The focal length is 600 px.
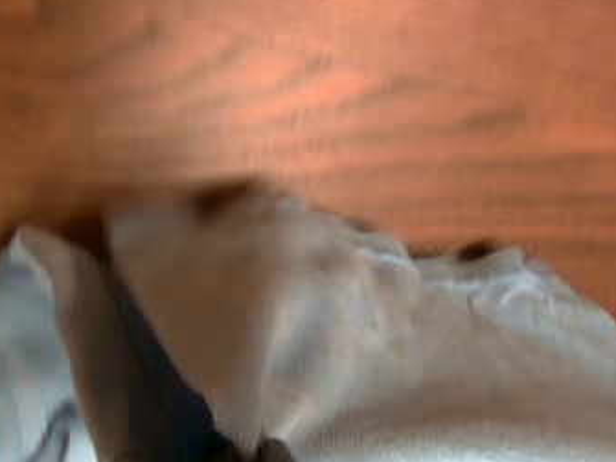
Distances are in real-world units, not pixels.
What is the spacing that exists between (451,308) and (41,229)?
16.3 cm

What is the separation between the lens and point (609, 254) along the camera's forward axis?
0.897 feet

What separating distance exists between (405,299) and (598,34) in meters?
0.128

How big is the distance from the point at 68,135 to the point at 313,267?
99 mm

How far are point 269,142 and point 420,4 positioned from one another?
0.074 metres

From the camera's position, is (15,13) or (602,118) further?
(602,118)

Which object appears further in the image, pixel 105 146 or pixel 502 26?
pixel 502 26

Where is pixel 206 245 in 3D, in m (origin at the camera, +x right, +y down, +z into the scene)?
(-0.036, 0.005, 0.211)

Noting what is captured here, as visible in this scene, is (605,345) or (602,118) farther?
(605,345)

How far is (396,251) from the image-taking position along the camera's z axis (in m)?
0.242

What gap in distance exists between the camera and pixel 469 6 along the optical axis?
229 millimetres

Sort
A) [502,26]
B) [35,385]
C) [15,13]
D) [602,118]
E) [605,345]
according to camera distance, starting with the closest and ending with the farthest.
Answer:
[15,13] → [35,385] → [502,26] → [602,118] → [605,345]

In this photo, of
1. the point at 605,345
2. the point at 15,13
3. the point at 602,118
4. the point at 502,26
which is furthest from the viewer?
the point at 605,345

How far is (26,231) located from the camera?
0.656ft

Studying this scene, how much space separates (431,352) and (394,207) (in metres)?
0.060

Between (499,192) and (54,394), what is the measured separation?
19.1cm

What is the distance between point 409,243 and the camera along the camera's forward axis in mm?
244

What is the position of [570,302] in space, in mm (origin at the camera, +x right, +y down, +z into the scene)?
(114, 32, 271)

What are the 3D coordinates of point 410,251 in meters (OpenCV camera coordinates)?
(0.041, 0.008, 0.245)

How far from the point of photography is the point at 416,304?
24.5 cm

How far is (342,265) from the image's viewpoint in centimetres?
23.0

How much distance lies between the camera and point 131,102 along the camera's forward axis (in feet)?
0.663

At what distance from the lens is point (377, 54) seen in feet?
0.732
